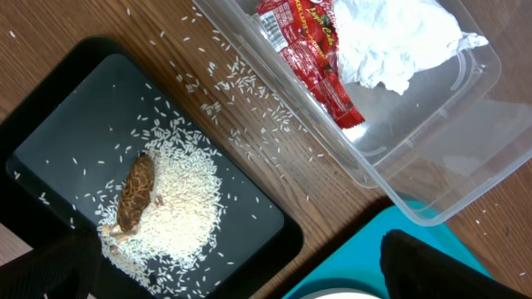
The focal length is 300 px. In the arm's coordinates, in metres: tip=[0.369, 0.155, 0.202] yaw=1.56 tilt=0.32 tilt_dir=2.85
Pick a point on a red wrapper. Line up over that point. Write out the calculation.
Red wrapper: pixel (297, 14)
Where the gripper would land: (223, 140)
Offset right in the picture ≈ 0.060 m
Offset up in the picture ≈ 0.114 m
Picture right, in the arm's axes = (cos(yaw), sin(yaw)) = (cos(1.56), sin(1.56)) = (0.011, 1.000)
Picture up, in the arm's axes = (-sin(yaw), cos(yaw)) = (-1.000, 0.011)
Move = offset right · picture right + offset up · picture up = 0.060 · (0.011, 1.000) + 0.114 · (-1.000, 0.011) = (-0.113, 0.061) m
Goal = tip + move = (0.369, 0.155) + (-0.113, 0.061) = (0.256, 0.216) m
Distance to move = √((-0.113)² + 0.061²) = 0.128 m
Already lined up (within 0.02 m)? 0.128 ≥ 0.02, so no
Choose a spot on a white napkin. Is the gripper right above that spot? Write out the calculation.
White napkin: pixel (401, 35)
Where the gripper would land: (223, 140)
Offset right in the picture ≈ 0.141 m
Offset up in the picture ≈ 0.096 m
Picture right, in the arm's axes = (cos(yaw), sin(yaw)) = (cos(1.56), sin(1.56)) = (0.011, 1.000)
Picture up, in the arm's axes = (-sin(yaw), cos(yaw)) = (-1.000, 0.011)
Move = offset right · picture right + offset up · picture up = 0.141 · (0.011, 1.000) + 0.096 · (-1.000, 0.011) = (-0.094, 0.142) m
Goal = tip + move = (0.369, 0.155) + (-0.094, 0.142) = (0.275, 0.297) m
Distance to move = √((-0.094)² + 0.142²) = 0.170 m
Lined up (within 0.02 m)? 0.170 ≥ 0.02, so no
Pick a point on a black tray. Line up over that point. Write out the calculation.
Black tray: pixel (262, 241)
Where the gripper would land: (223, 140)
Offset right in the picture ≈ 0.043 m
Offset up in the picture ≈ -0.112 m
Picture right, in the arm's axes = (cos(yaw), sin(yaw)) = (cos(1.56), sin(1.56)) = (0.011, 1.000)
Picture up, in the arm's axes = (-sin(yaw), cos(yaw)) = (-1.000, 0.011)
Move = offset right · picture right + offset up · picture up = 0.043 · (0.011, 1.000) + (-0.112) · (-1.000, 0.011) = (0.112, 0.042) m
Goal = tip + move = (0.369, 0.155) + (0.112, 0.042) = (0.481, 0.197) m
Distance to move = √(0.112² + 0.042²) = 0.120 m
Already lined up (within 0.02 m)? 0.120 ≥ 0.02, so no
